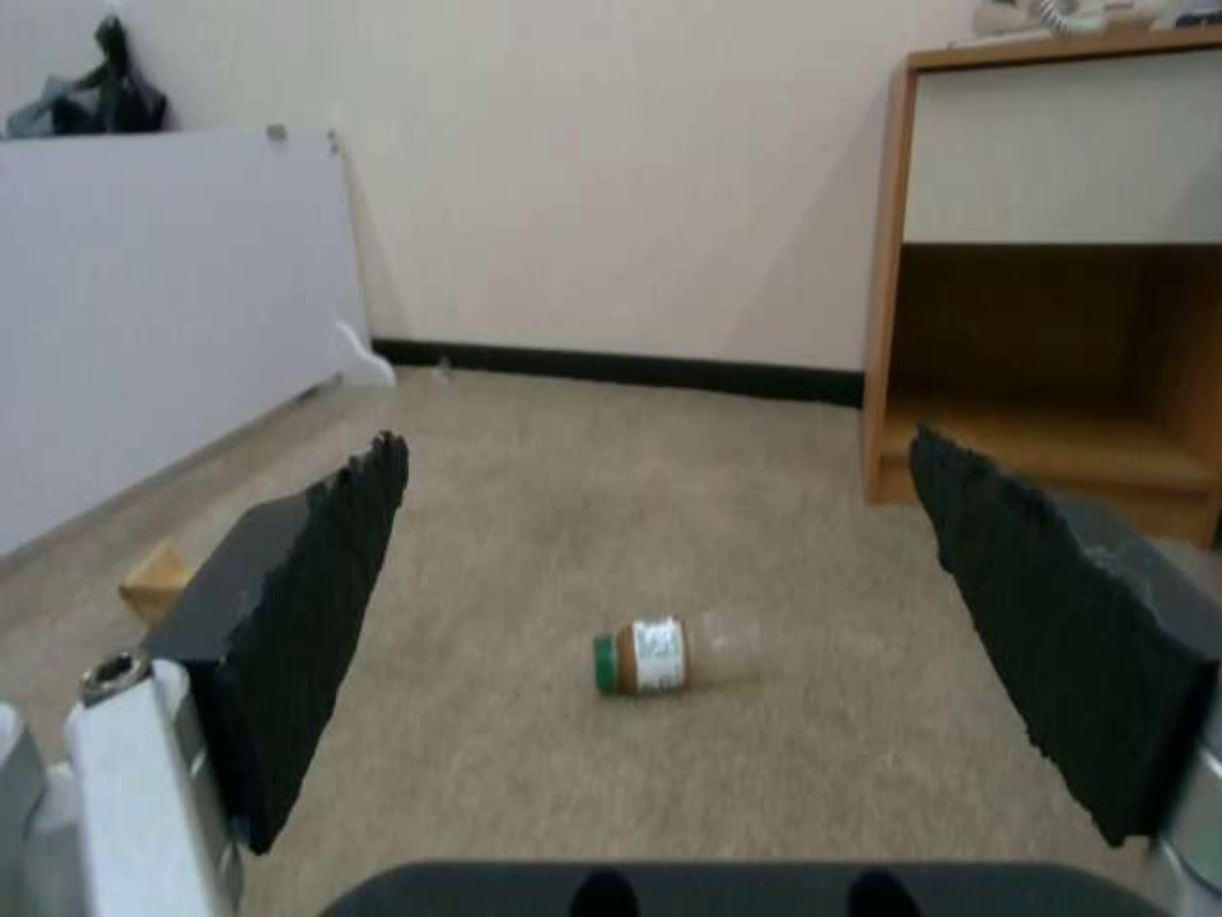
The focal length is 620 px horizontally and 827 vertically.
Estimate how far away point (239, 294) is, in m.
1.144
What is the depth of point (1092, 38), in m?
0.646
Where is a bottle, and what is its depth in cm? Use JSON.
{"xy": [668, 653], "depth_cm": 58.8}
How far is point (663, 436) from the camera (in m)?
1.084
